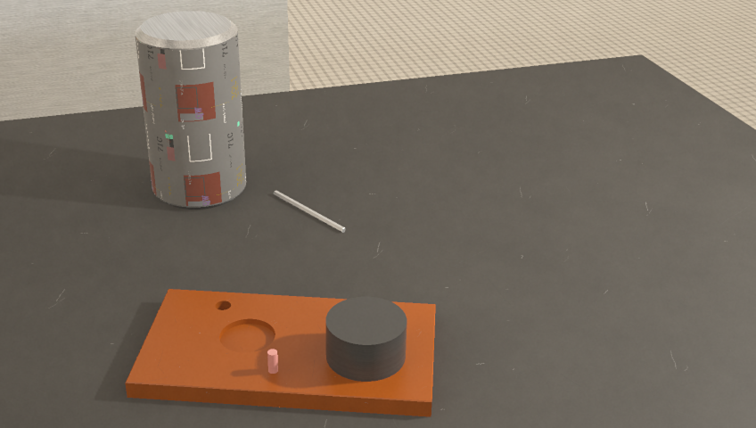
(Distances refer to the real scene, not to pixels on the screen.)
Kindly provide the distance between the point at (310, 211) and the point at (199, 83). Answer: 0.115 m
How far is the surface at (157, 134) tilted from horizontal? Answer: 90 degrees
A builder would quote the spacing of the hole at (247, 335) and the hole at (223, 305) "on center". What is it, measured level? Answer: 0.032 m
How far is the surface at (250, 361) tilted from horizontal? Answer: 0 degrees
